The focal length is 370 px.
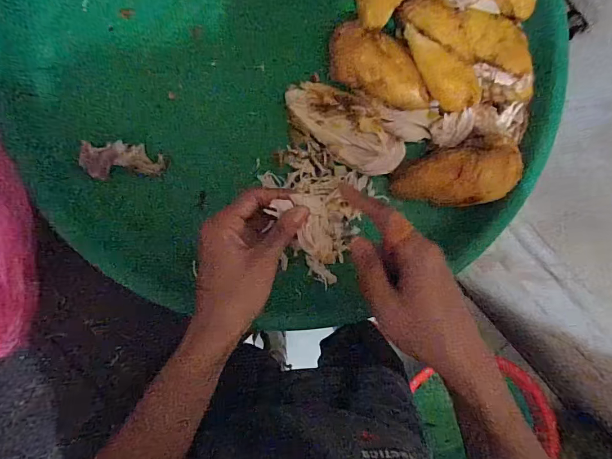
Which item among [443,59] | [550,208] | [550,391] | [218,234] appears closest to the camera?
[218,234]

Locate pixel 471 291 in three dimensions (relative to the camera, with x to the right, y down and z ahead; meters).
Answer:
(0.592, 0.220, 1.313)

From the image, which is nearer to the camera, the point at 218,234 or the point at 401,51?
the point at 218,234

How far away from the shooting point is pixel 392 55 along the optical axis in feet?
1.25

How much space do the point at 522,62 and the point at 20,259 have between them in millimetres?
526

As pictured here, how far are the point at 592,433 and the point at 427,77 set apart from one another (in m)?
1.46

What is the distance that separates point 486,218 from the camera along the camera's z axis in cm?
39.1

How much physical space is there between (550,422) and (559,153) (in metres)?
0.90

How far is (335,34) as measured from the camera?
40.1 cm

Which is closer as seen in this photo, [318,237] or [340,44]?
[318,237]

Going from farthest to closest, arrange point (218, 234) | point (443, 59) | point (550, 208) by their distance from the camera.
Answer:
point (550, 208)
point (443, 59)
point (218, 234)

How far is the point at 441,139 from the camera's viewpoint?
402mm

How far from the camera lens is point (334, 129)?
38.8cm

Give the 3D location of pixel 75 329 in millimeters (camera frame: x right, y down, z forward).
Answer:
(-247, 108, 405)

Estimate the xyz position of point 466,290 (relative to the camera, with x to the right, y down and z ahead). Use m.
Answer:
(0.585, 0.222, 1.339)

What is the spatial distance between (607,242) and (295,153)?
61.4cm

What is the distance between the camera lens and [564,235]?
738mm

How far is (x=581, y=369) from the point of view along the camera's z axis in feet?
3.47

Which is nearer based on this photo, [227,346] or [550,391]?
[227,346]

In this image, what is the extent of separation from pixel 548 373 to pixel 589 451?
31.1 cm

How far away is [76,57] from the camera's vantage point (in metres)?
0.40

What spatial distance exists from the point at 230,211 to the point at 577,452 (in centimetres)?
161.5

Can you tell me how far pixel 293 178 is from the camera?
1.333 ft
